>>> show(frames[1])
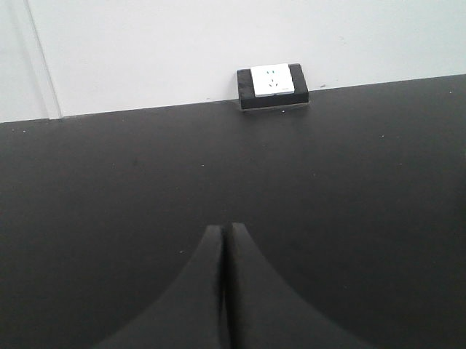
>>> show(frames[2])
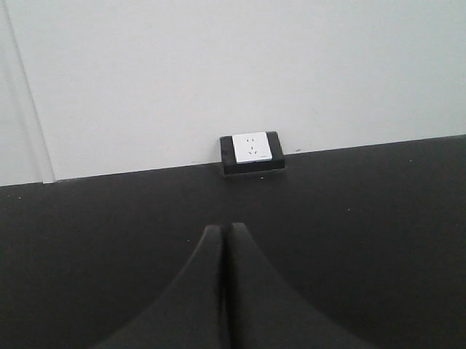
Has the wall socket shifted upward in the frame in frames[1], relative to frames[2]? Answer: Yes
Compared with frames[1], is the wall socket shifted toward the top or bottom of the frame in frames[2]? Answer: Bottom
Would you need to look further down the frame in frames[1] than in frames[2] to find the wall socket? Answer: No
